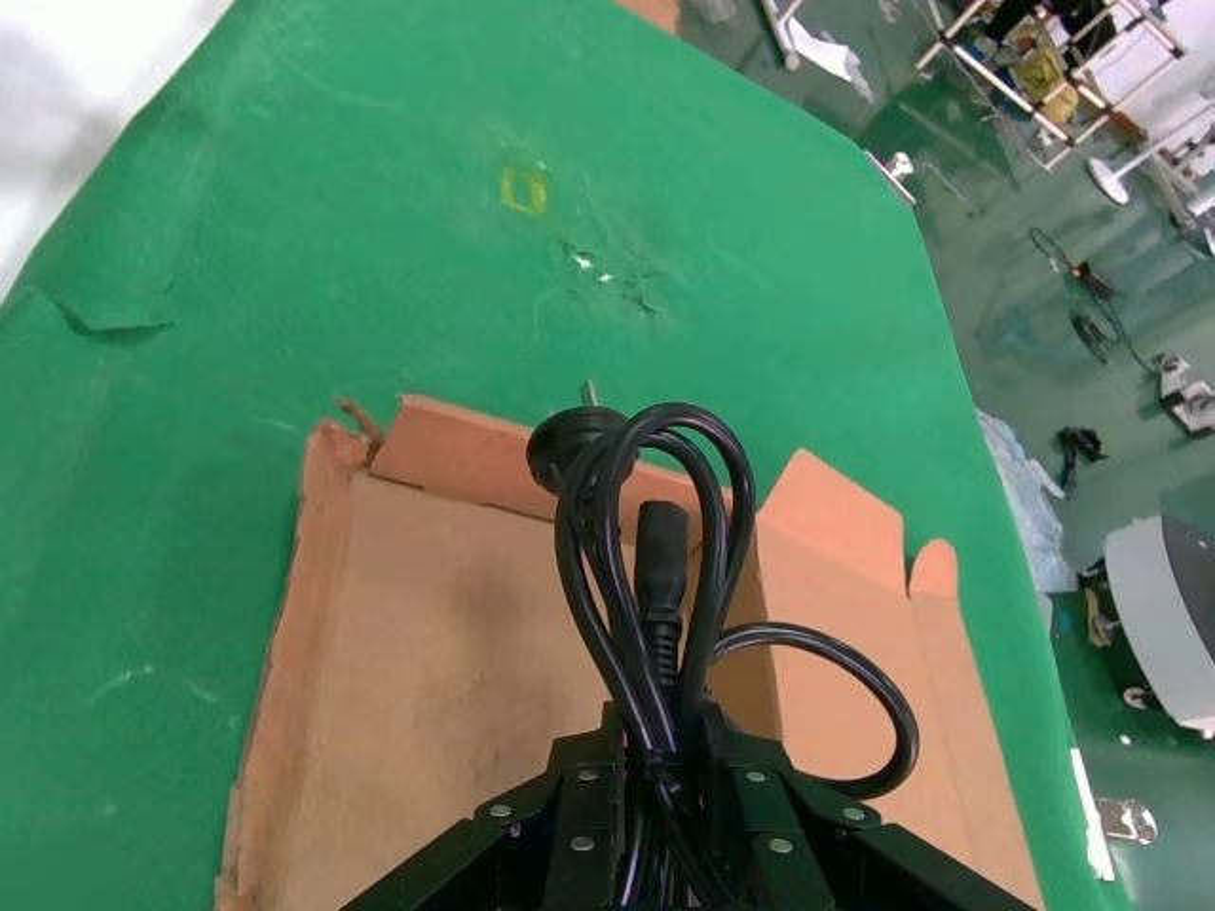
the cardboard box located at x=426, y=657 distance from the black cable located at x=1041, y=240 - 413.4 centimeters
